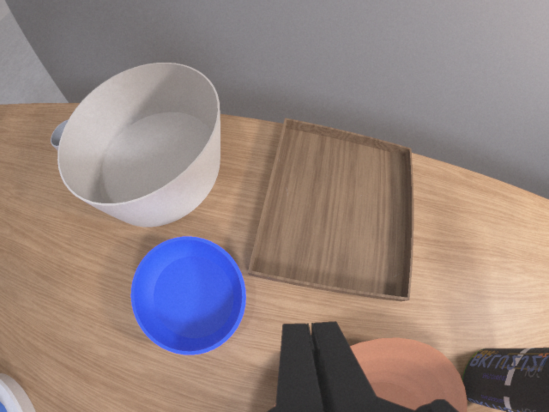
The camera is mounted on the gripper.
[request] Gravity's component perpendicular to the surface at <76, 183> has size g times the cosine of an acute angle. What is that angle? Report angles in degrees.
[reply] 84
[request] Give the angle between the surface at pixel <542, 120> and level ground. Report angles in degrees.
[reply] 90
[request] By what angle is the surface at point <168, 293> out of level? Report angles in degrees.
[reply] 0
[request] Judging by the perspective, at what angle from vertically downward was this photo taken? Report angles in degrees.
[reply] 23
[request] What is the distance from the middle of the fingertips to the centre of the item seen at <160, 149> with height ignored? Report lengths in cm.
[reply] 17.7
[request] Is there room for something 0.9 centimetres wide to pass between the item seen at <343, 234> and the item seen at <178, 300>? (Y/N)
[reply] N
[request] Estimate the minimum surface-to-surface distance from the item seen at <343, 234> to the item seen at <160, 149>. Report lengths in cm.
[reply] 4.3
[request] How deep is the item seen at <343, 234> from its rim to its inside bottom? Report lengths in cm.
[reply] 1.2
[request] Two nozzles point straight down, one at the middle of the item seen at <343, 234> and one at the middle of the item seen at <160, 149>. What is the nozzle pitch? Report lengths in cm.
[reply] 16.6
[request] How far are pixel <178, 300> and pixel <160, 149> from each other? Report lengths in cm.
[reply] 13.3
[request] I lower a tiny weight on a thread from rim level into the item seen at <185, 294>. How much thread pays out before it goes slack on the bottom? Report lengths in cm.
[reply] 1.9
